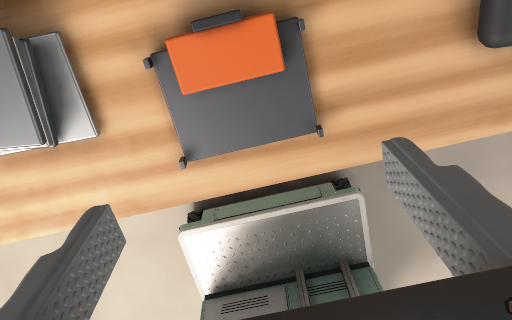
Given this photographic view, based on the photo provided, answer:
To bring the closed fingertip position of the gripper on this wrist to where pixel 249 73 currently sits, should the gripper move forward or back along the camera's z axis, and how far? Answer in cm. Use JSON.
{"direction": "forward", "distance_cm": 17.3}

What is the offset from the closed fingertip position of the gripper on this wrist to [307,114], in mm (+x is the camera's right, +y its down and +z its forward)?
(53, -58, 207)

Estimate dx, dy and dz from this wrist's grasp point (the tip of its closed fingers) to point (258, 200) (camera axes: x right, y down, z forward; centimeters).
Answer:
(1.1, 11.5, 102.9)

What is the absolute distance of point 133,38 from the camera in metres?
0.333

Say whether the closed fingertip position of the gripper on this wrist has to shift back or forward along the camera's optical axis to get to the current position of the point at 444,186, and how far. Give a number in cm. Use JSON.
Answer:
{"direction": "back", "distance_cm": 4.6}

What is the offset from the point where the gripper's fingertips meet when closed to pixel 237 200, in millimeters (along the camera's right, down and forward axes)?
(-60, 124, 1117)

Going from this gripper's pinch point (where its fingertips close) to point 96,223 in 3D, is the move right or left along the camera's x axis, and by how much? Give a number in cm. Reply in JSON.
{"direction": "left", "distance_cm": 5.6}

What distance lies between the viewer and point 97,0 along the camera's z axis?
0.320 m

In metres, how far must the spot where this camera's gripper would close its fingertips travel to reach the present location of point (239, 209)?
1.018

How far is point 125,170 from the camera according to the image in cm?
38.7

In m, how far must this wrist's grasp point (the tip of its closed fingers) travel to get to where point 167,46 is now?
0.209

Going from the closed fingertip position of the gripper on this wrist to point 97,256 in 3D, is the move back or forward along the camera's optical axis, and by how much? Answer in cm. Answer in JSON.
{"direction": "back", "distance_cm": 1.8}

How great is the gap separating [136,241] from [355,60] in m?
1.173

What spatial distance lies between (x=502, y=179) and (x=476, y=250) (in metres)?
1.420

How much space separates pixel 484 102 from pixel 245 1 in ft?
0.829

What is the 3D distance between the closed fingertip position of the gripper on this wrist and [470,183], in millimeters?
80

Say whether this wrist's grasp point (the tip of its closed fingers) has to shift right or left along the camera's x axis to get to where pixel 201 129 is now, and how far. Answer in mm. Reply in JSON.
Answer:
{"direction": "left", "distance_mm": 50}

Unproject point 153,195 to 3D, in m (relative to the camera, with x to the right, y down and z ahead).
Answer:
(-0.110, 0.038, 0.400)

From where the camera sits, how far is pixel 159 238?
1324 mm

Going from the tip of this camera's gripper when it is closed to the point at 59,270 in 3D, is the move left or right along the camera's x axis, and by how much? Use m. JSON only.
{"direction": "left", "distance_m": 0.057}
